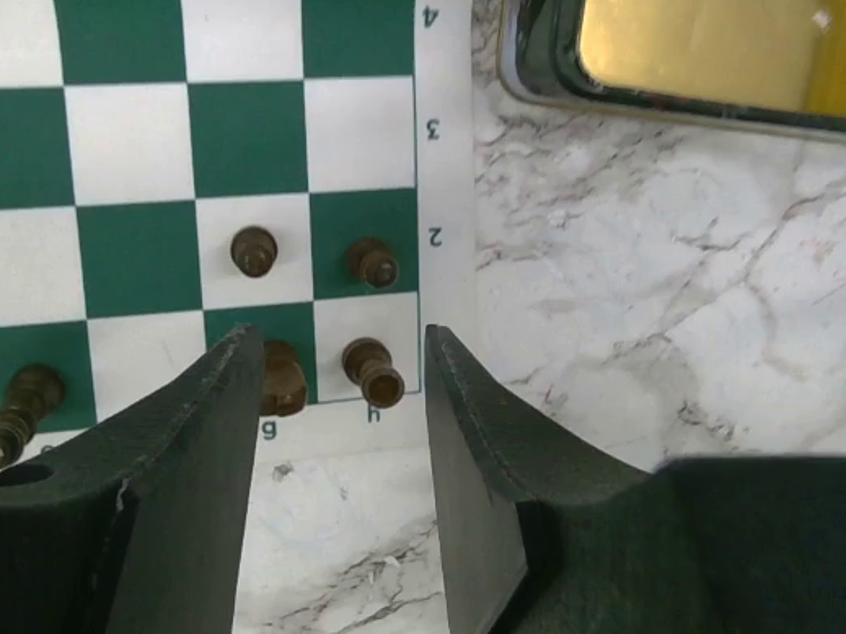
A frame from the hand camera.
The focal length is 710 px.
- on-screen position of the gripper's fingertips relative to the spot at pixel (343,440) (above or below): above
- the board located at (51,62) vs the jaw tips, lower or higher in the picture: higher
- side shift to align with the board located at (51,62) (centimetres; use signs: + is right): -9
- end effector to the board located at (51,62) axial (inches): 4
